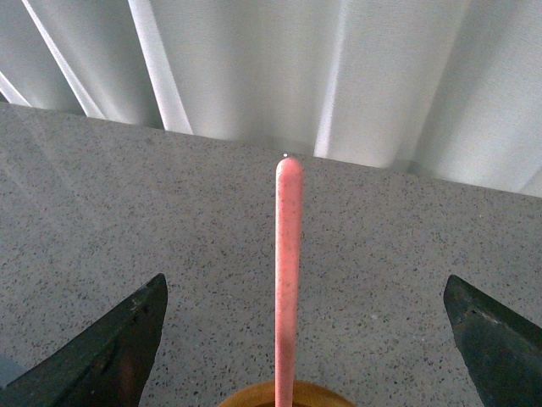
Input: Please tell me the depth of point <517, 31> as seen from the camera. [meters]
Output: 0.259
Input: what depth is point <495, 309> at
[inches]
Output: 3.2
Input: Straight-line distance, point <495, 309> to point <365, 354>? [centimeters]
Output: 19.3
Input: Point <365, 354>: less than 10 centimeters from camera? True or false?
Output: false
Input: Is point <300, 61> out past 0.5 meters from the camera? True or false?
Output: false
